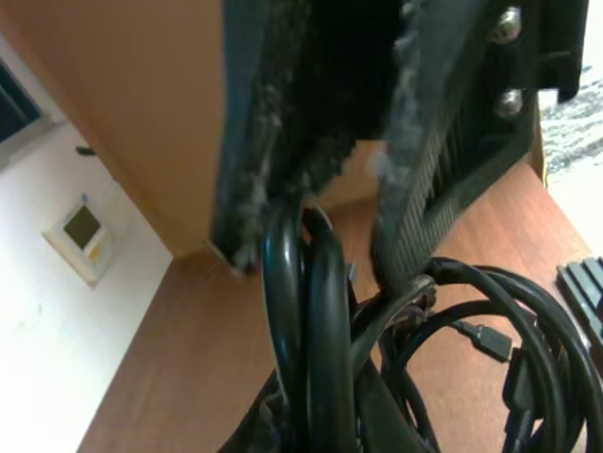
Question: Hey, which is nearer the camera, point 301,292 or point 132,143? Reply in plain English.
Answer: Between point 301,292 and point 132,143, the lens is nearest to point 301,292.

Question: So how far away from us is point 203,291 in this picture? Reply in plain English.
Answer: Point 203,291 sits 0.908 m from the camera.

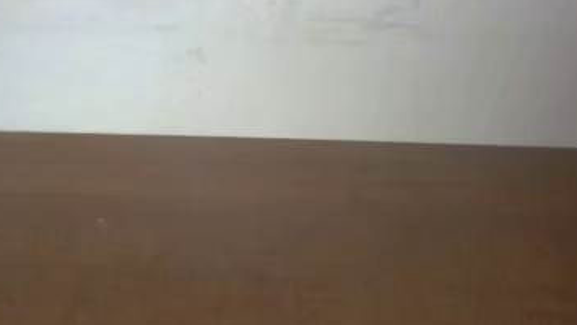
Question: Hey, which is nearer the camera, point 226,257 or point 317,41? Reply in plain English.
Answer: Between point 226,257 and point 317,41, the lens is nearest to point 226,257.

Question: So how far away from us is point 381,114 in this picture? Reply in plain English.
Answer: Point 381,114 sits 0.624 m from the camera.

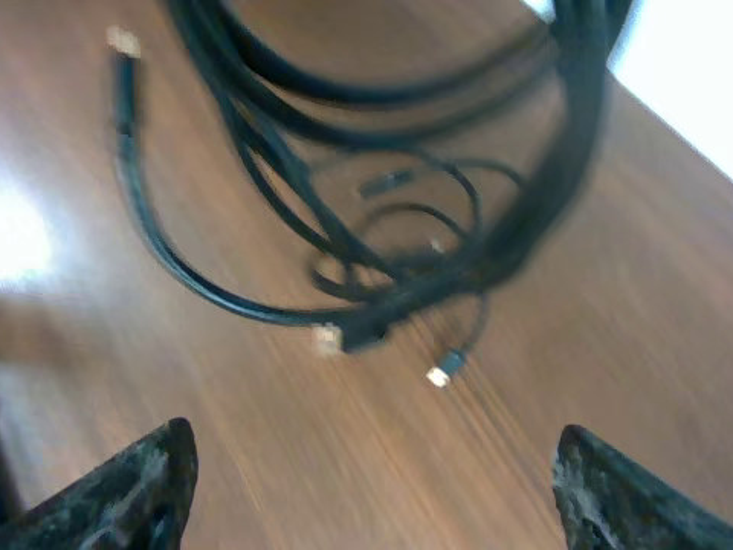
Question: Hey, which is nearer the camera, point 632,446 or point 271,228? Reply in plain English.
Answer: Between point 632,446 and point 271,228, the lens is nearest to point 632,446.

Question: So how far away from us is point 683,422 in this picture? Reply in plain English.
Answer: Point 683,422 sits 0.416 m from the camera.

